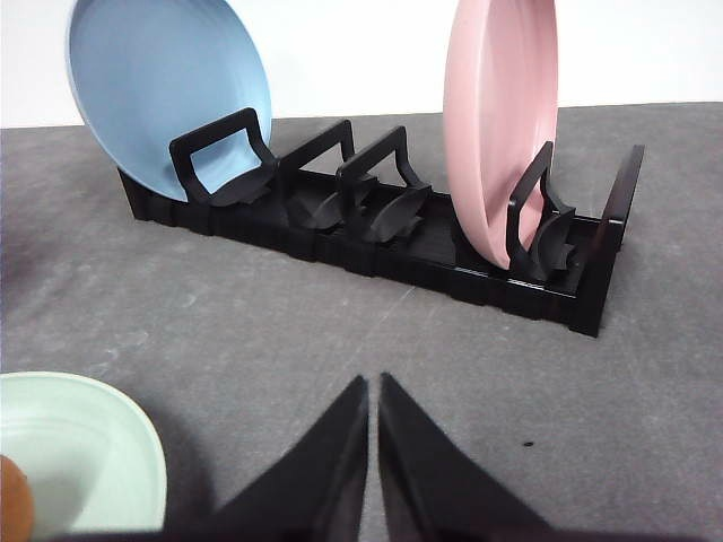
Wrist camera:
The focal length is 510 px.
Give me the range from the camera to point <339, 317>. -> Somewhere near 336 millimeters.
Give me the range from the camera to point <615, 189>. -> Somewhere near 311 millimeters.
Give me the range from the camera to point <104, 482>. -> Somewhere near 235 millimeters.
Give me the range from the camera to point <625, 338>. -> Somewhere near 306 millimeters.
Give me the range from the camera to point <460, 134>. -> Somewhere near 255 millimeters.
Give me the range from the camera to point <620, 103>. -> Somewhere near 679 millimeters.
